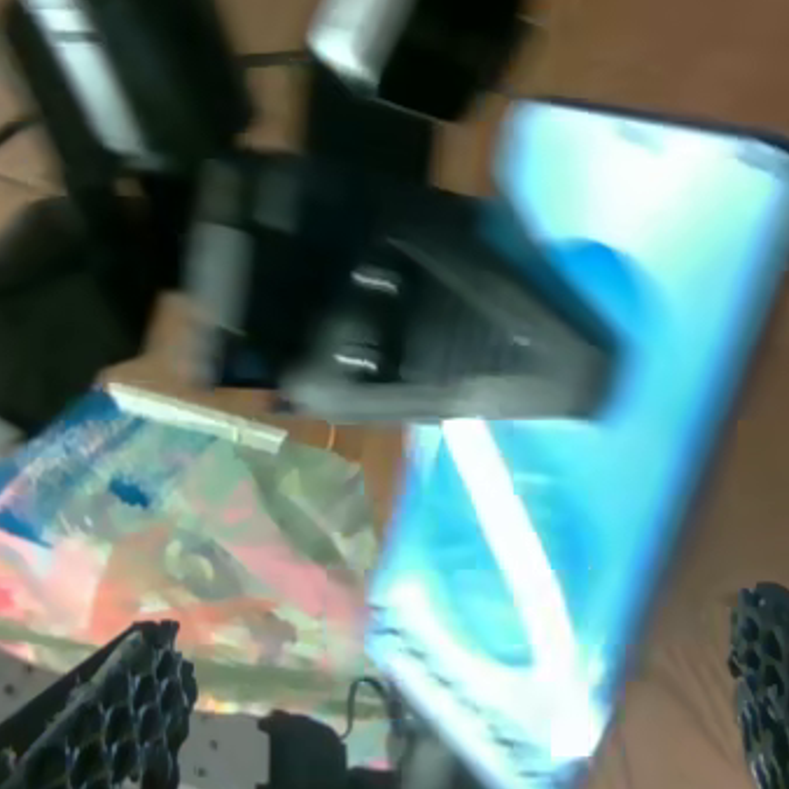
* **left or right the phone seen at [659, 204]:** right
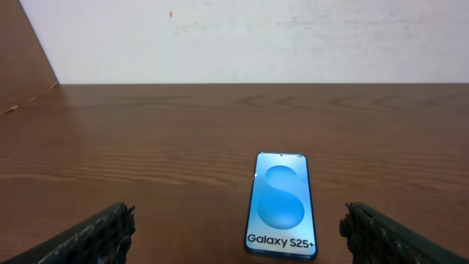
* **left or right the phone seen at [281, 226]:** right
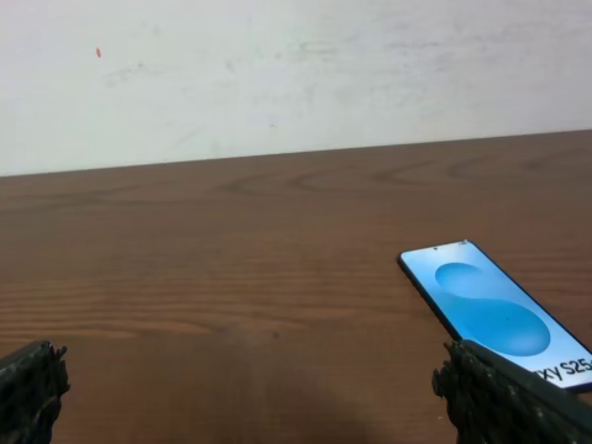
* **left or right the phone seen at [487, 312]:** right
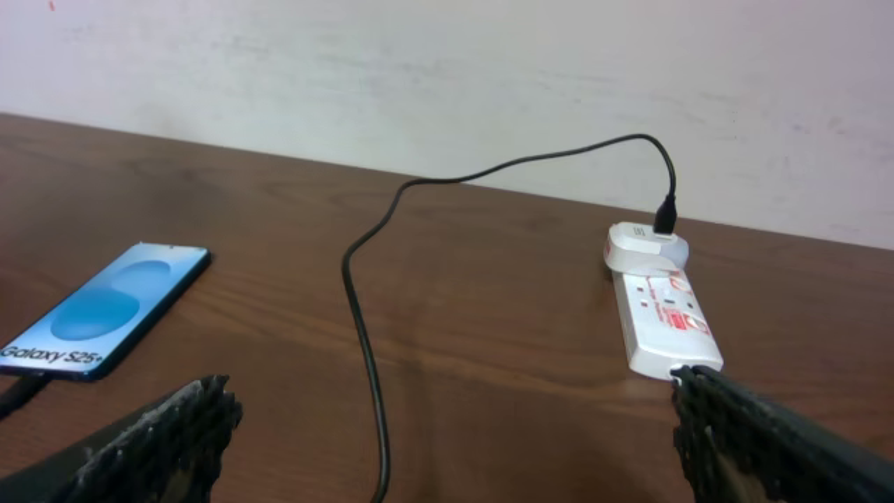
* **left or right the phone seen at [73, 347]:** left
